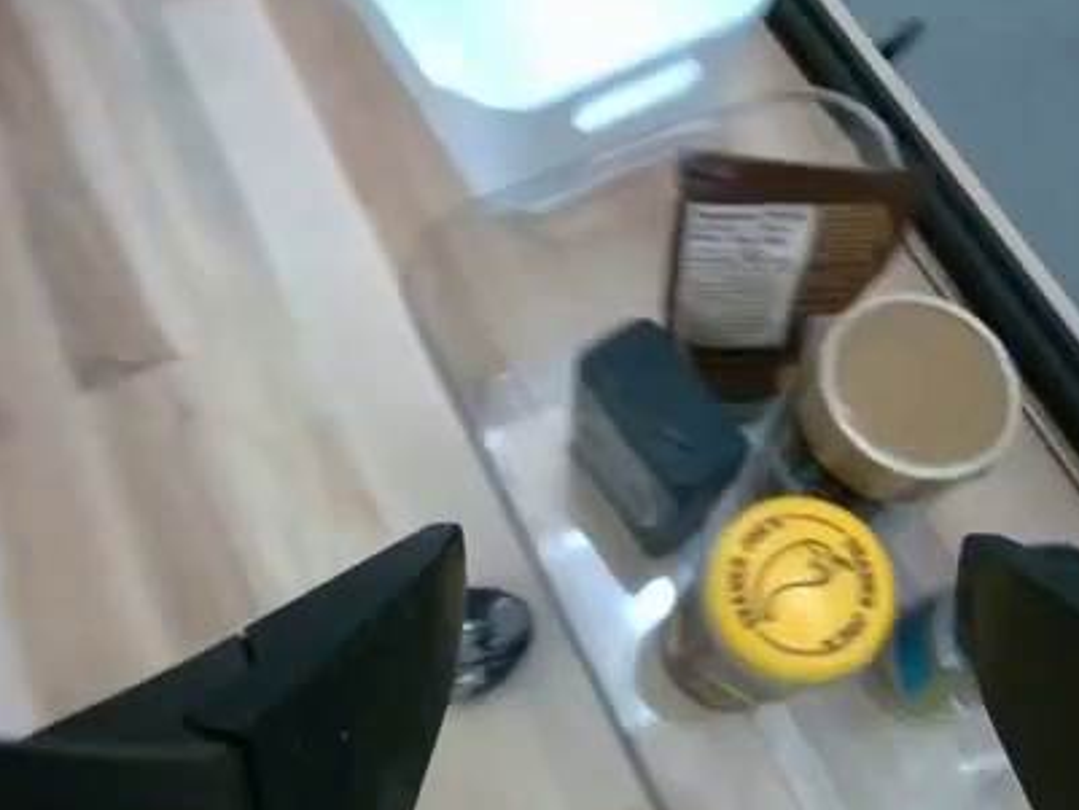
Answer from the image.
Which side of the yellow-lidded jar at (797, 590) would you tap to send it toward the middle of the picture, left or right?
right
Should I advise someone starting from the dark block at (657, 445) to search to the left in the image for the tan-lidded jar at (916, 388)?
no
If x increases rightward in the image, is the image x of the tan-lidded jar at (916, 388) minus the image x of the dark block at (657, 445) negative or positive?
positive
